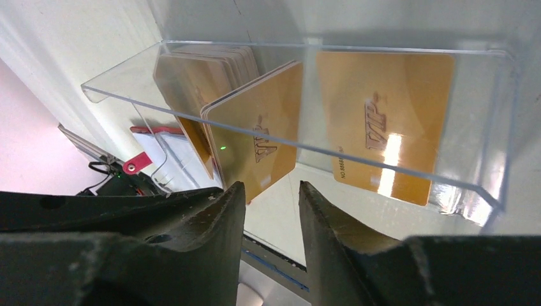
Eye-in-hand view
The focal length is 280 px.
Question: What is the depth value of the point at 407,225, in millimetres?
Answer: About 173mm from the camera.

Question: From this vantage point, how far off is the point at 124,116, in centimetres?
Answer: The camera is 34.9cm from the point at 124,116.

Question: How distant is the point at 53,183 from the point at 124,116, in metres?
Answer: That's roughly 0.586m.

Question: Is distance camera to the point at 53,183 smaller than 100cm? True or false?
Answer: True.

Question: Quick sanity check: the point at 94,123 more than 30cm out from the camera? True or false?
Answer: True.

